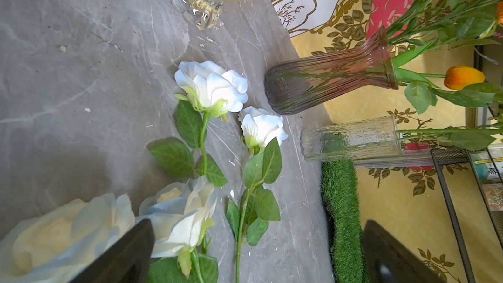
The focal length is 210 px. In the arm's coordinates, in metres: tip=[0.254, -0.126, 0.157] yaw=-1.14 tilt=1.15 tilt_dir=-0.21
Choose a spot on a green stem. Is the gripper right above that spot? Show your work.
Green stem: pixel (205, 114)
Where the gripper would land: (109, 214)
Offset right in the image ≈ 0.076 m
Offset up in the image ≈ 0.100 m
Image right, in the arm's axes = (cos(yaw), sin(yaw)) = (cos(-1.14), sin(-1.14)) = (0.418, -0.909)
Image up, in the arm's axes = (-sin(yaw), cos(yaw)) = (0.909, 0.418)
Move = offset right × image right + offset up × image up = 0.076 × (0.418, -0.909) + 0.100 × (0.909, 0.418) = (0.123, -0.027) m
New position = tip + move = (0.254, -0.126) + (0.123, -0.027) = (0.377, -0.153) m
Length of the move = √(0.123² + (-0.027)²) = 0.126 m
Lined up (within 0.02 m)? 0.126 ≥ 0.02, so no
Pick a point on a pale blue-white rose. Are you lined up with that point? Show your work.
Pale blue-white rose: pixel (215, 88)
Where the gripper would land: (109, 214)
Offset right in the image ≈ 0.061 m
Offset up in the image ≈ 0.119 m
Image right, in the arm's axes = (cos(yaw), sin(yaw)) = (cos(-1.14), sin(-1.14)) = (0.418, -0.909)
Image up, in the arm's axes = (-sin(yaw), cos(yaw)) = (0.909, 0.418)
Move = offset right × image right + offset up × image up = 0.061 × (0.418, -0.909) + 0.119 × (0.909, 0.418) = (0.134, -0.006) m
New position = tip + move = (0.254, -0.126) + (0.134, -0.006) = (0.388, -0.132) m
Length of the move = √(0.134² + (-0.006)²) = 0.134 m
Lined up (within 0.02 m)? 0.134 ≥ 0.02, so no
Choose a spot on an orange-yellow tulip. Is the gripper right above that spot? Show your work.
Orange-yellow tulip: pixel (461, 76)
Where the gripper would land: (109, 214)
Offset right in the image ≈ 0.320 m
Offset up in the image ≈ 0.167 m
Image right, in the arm's axes = (cos(yaw), sin(yaw)) = (cos(-1.14), sin(-1.14)) = (0.418, -0.909)
Image up, in the arm's axes = (-sin(yaw), cos(yaw)) = (0.909, 0.418)
Move = offset right × image right + offset up × image up = 0.320 × (0.418, -0.909) + 0.167 × (0.909, 0.418) = (0.286, -0.221) m
New position = tip + move = (0.254, -0.126) + (0.286, -0.221) = (0.540, -0.347) m
Length of the move = √(0.286² + (-0.221)²) = 0.361 m
Lined up (within 0.02 m)? 0.361 ≥ 0.02, so no
